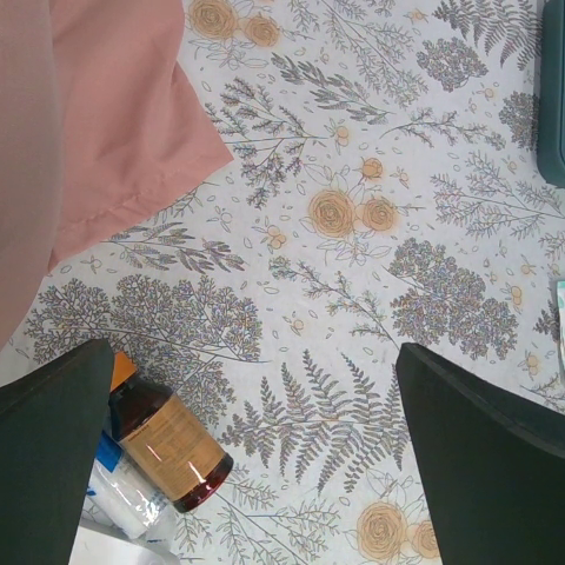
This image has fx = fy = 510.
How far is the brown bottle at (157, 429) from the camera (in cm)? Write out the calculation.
Actual span: about 4.1 cm
Edge pixels: (130, 455), (184, 406)
Apparent span = sqrt((184 - 130)^2 + (455 - 406)^2) = 73 px
Depth = focal length * actual span / apparent span = 510 * 4.1 / 73 = 28.6 cm
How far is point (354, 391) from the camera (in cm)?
37.5
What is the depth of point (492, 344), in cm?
41.6
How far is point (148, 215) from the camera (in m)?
0.349
